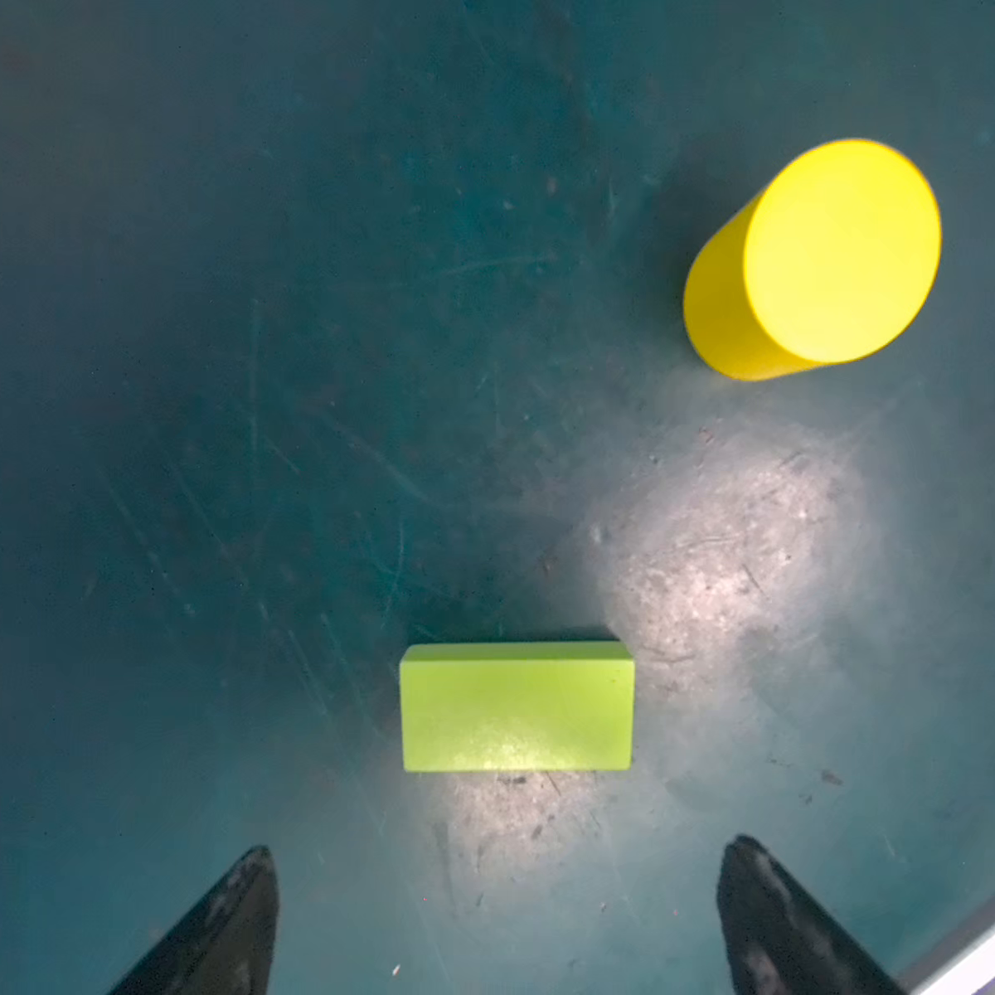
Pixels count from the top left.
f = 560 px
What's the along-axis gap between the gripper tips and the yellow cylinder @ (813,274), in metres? about 0.033 metres
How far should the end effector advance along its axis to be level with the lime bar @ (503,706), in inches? about 1.2 inches
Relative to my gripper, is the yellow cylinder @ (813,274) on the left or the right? right
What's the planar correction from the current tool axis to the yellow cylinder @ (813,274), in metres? 0.051 metres right; 0.083 metres up
